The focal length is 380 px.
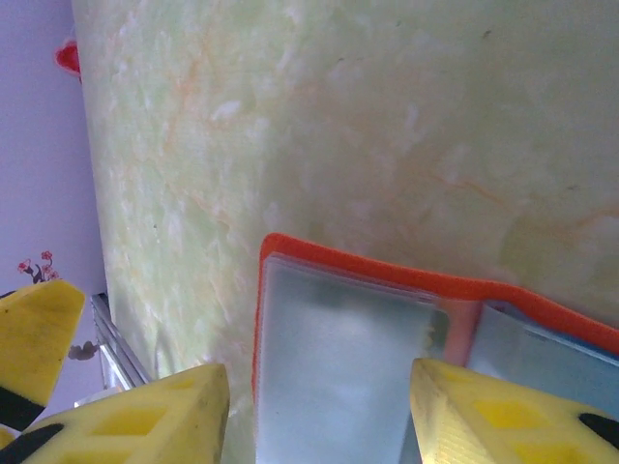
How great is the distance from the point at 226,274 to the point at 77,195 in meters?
0.395

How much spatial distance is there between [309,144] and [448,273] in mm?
73

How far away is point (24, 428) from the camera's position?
0.176 metres

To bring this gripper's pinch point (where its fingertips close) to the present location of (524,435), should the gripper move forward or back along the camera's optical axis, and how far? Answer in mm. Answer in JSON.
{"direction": "back", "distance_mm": 34}

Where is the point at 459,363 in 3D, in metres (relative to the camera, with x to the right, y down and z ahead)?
(0.041, 0.036, 0.104)

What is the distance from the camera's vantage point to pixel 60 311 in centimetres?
17.3

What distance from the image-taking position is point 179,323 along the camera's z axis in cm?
29.7

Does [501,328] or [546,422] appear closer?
[546,422]

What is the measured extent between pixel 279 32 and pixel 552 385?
0.152 m

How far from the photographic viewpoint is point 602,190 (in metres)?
0.083

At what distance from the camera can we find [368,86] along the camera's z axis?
0.409 ft

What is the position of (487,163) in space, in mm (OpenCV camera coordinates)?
(47, -18, 100)

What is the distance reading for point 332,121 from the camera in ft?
0.458

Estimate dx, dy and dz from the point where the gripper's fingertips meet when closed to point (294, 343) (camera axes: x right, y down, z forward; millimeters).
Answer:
(-7, -1, 27)

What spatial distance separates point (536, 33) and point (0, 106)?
0.544 meters

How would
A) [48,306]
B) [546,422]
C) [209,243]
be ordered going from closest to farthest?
[546,422], [48,306], [209,243]

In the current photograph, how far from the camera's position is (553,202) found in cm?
9.0

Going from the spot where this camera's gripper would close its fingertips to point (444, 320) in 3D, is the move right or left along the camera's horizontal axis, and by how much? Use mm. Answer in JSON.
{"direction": "right", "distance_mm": 33}

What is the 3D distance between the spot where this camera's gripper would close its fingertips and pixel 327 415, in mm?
38

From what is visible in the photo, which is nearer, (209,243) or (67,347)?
(67,347)

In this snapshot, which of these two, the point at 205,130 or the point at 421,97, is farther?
the point at 205,130

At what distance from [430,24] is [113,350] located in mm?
548

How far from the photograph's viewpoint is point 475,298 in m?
0.104

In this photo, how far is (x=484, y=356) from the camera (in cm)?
10.0

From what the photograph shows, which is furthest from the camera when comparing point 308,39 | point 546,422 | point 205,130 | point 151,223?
point 151,223

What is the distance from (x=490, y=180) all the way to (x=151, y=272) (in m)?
0.300

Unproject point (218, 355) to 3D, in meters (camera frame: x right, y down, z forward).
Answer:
(-0.063, 0.082, 0.251)
